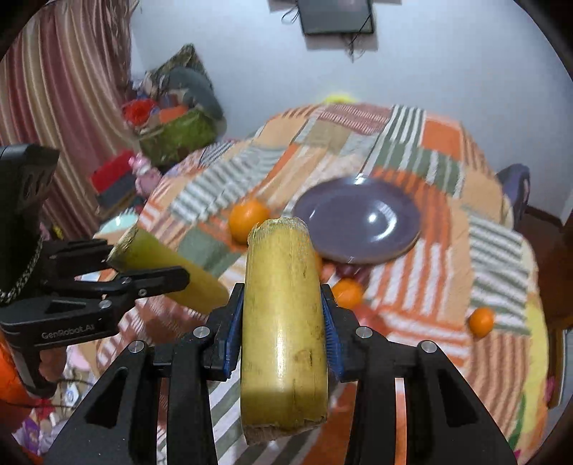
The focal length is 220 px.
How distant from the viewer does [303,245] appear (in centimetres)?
11.2

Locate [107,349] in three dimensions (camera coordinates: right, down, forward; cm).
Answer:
(-24.5, 16.0, 21.2)

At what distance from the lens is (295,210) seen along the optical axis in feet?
1.116

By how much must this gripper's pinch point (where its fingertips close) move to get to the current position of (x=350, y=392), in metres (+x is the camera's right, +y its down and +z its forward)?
(0.060, 0.100, 0.023)

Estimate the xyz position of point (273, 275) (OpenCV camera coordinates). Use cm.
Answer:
(-0.3, 1.7, 9.6)

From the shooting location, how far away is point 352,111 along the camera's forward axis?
53.3 centimetres

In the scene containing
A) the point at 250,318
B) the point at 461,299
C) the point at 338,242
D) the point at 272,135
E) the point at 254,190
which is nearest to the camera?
the point at 250,318

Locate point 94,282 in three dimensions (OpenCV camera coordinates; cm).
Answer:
(-10.8, 2.7, 9.3)

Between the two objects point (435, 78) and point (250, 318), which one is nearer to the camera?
point (250, 318)

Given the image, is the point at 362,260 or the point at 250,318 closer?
the point at 250,318

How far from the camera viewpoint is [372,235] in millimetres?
280

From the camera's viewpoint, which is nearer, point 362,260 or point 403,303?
point 403,303

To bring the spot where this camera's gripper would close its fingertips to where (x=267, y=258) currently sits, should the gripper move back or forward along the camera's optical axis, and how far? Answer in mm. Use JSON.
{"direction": "back", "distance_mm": 25}

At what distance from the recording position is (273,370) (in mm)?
69

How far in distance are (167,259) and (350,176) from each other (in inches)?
13.31

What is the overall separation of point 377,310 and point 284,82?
1425 millimetres

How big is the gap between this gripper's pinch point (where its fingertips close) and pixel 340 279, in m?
0.144

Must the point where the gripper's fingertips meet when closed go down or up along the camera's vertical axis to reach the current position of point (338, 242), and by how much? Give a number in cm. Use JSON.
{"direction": "up", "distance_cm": 3.0}

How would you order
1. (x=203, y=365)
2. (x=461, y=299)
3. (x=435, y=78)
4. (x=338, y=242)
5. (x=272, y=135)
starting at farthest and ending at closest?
(x=435, y=78) → (x=272, y=135) → (x=338, y=242) → (x=461, y=299) → (x=203, y=365)

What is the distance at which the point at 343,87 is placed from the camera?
3.445 feet

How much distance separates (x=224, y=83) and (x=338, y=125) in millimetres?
1269

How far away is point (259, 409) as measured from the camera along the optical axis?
61 millimetres

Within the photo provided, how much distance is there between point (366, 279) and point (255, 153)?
41.5 centimetres

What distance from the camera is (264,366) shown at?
0.071 metres

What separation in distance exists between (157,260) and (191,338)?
88 millimetres

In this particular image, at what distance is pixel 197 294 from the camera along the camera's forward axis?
0.172 meters

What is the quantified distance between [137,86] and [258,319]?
2118 millimetres
